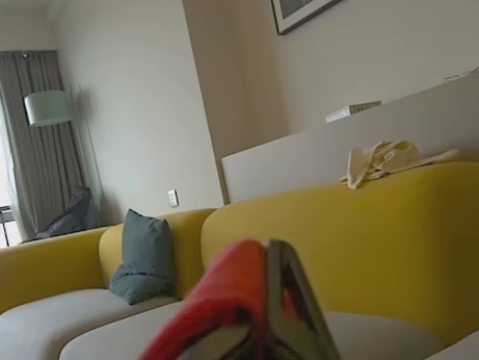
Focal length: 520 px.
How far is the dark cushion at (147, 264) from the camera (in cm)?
195.6
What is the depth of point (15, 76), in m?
3.589
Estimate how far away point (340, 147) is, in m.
1.615
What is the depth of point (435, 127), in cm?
133.4
